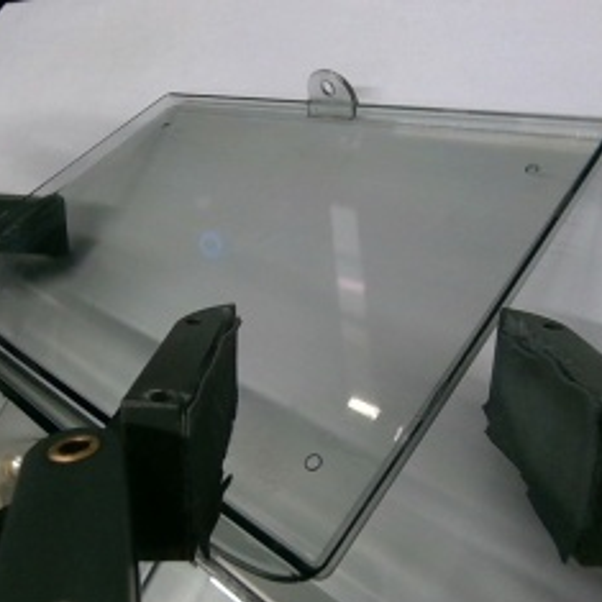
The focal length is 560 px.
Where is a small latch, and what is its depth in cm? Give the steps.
Position in the image: (334, 101)
Edge pixels: (333, 73), (333, 116)
Apparent span = 116 − 73 = 43 px
Actual span ≈ 1.4 cm
Depth = focal length × actual span / apparent span = 560 × 1.4 / 43 = 18.2 cm
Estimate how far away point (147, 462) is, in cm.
6.7
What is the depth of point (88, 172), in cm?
25.9
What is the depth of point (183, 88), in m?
0.253
